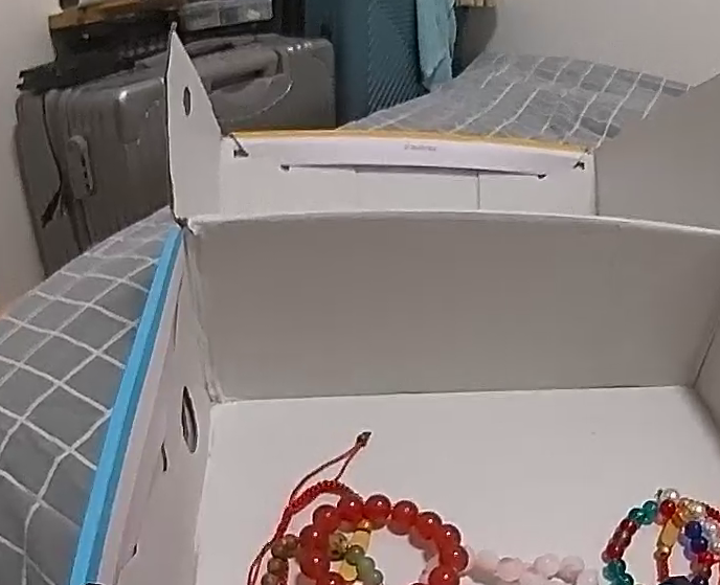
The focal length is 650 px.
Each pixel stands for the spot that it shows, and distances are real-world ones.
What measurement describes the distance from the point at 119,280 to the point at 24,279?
1.762ft

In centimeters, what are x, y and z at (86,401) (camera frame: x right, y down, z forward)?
(-17.1, 6.2, 37.2)

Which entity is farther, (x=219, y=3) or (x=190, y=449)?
(x=219, y=3)

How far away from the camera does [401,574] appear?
0.279 meters

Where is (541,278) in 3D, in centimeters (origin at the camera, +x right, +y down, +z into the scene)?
(10.3, -1.0, 35.7)

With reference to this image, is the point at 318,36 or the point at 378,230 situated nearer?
the point at 378,230

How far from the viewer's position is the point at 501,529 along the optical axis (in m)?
0.302

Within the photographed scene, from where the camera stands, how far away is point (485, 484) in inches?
12.94

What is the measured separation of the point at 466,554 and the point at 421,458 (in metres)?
0.082

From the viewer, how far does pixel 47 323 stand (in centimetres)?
45.0

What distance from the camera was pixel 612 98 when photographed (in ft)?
3.587

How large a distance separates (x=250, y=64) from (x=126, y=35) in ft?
0.601

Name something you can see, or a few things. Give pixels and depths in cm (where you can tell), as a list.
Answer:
- open white cardboard box (450, 294): 35.8 cm
- red bead bracelet (388, 555)
- multicolour bead bracelet (677, 540)

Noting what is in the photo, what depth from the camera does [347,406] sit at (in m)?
0.381

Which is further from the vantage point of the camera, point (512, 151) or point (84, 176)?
point (84, 176)

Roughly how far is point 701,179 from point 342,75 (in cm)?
74.8

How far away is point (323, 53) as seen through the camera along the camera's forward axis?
982mm

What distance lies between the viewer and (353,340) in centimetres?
36.8
